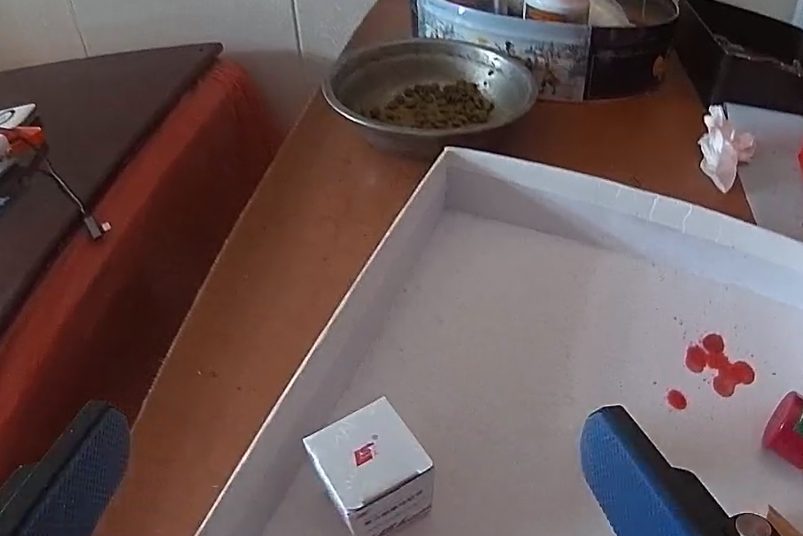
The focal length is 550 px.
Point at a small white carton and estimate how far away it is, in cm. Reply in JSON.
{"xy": [370, 472], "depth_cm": 16.2}
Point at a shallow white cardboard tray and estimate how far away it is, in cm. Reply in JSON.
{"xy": [547, 189], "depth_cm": 28.5}
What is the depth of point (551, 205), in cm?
28.9
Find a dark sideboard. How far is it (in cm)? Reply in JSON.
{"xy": [111, 112], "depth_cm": 61.1}
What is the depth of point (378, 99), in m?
0.408
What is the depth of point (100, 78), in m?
0.698
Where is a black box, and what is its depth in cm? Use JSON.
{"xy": [754, 66], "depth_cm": 34.3}
